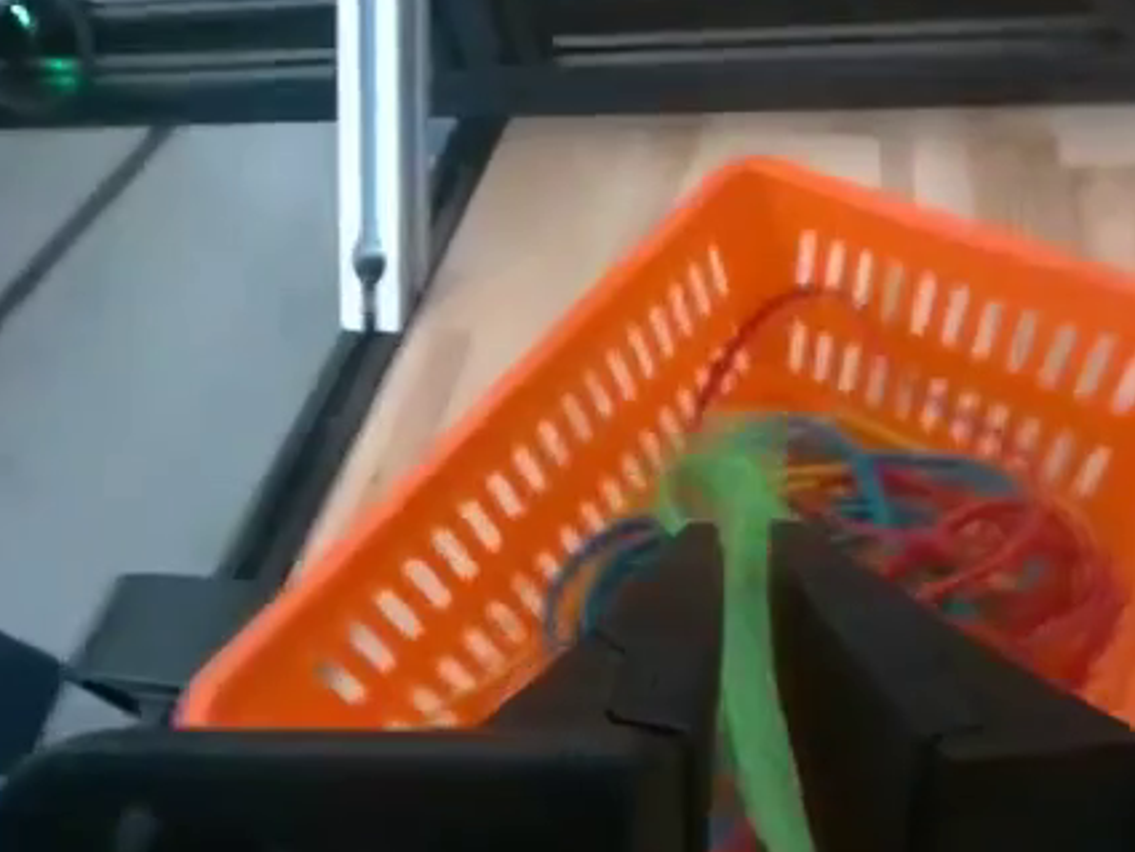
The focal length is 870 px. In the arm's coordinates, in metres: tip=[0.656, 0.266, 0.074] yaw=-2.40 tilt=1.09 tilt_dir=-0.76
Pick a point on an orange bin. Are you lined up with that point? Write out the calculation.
Orange bin: pixel (1037, 361)
Going straight down, the gripper lands at: (771, 762)
Gap right in the image ≈ 0.059 m
Gap up in the image ≈ 0.060 m
Image right, in the arm's axes = (cos(yaw), sin(yaw)) = (cos(-2.40), sin(-2.40)) = (-0.737, -0.675)
Image up, in the arm's axes = (-sin(yaw), cos(yaw)) = (0.675, -0.737)
Move = gap right × image right + gap up × image up = 0.059 × (-0.737, -0.675) + 0.060 × (0.675, -0.737) = (-0.003, -0.084) m
Goal = tip + move = (0.656, 0.266) + (-0.003, -0.084) = (0.653, 0.182) m
Distance to move = √((-0.003)² + (-0.084)²) = 0.084 m
Lined up (within 0.02 m)? 0.084 ≥ 0.02, so no
